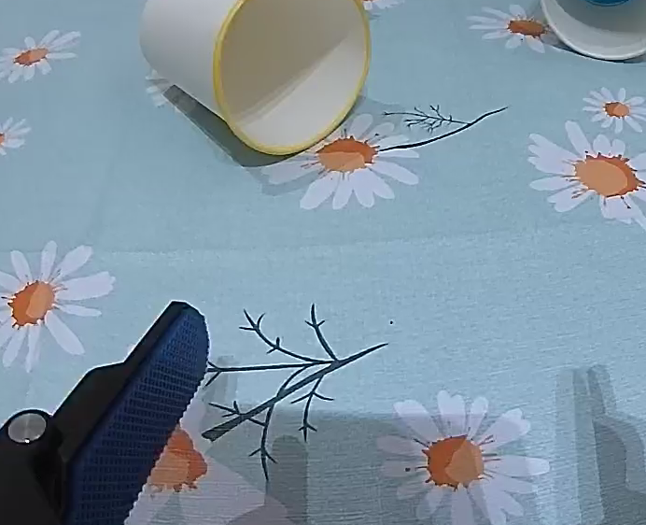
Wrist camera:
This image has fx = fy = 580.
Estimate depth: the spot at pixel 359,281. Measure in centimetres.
18.1 centimetres
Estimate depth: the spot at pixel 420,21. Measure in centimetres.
30.4 centimetres
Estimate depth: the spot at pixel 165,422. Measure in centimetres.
10.4 centimetres
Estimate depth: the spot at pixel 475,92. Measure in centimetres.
24.9 centimetres
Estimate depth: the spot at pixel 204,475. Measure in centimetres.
14.1 centimetres
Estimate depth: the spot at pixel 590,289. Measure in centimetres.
17.0 centimetres
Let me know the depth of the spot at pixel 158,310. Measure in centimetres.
17.8 centimetres
